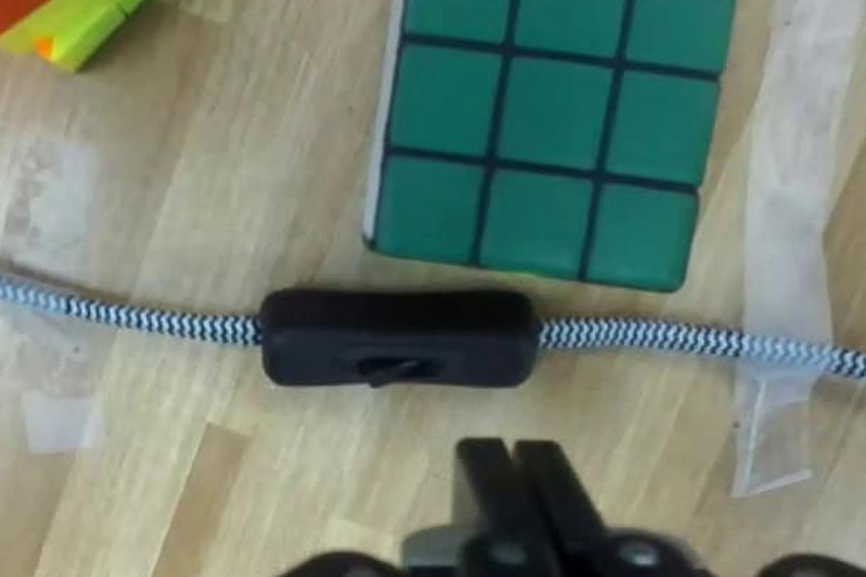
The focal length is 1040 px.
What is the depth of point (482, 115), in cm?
17.5
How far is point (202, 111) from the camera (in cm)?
23.0
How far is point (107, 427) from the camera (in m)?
0.24
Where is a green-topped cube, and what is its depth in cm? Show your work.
Pixel: (559, 40)
Opposite edges: (387, 87), (711, 131)
Size in pixels = √((711 − 387)² + (131 − 87)²) = 327 px
Actual size ≈ 5.5 cm
Depth = focal length × actual size / size in pixels = 1040 × 5.5 / 327 = 17.5 cm
